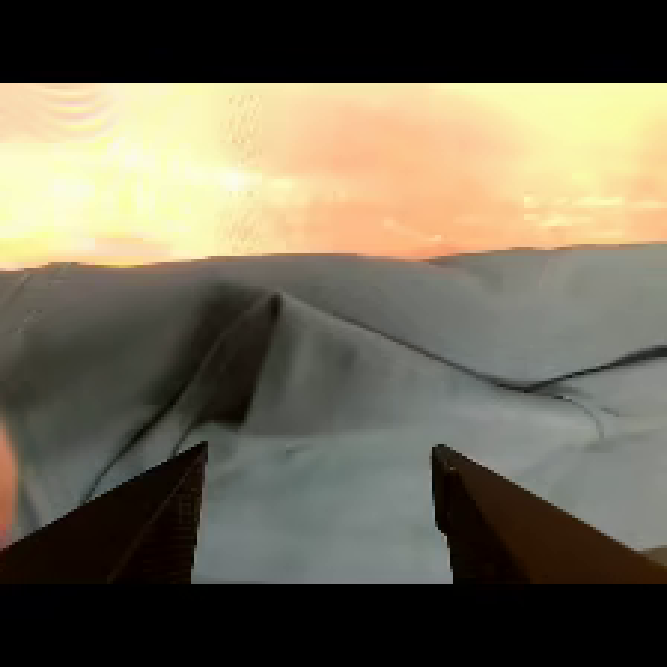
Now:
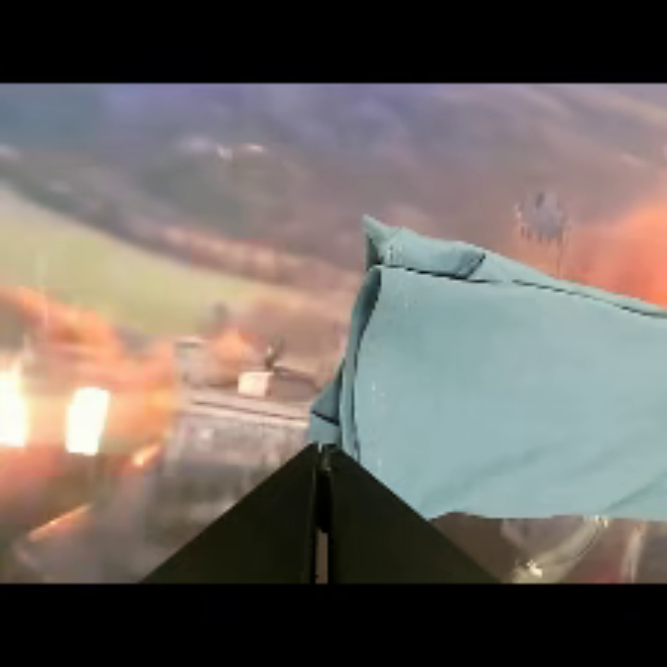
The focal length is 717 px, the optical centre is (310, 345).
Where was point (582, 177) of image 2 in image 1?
out of view
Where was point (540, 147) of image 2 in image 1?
out of view
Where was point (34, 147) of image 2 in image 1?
out of view
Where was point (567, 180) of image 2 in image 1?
out of view
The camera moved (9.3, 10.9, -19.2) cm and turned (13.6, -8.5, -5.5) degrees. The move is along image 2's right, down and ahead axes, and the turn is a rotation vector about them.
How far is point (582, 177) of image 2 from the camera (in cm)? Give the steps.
Match in image 1: out of view, so can't triangulate
Estimated depth ~ 51.7 cm
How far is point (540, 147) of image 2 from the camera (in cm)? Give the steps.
Match in image 1: out of view, so can't triangulate
Estimated depth ~ 50.4 cm
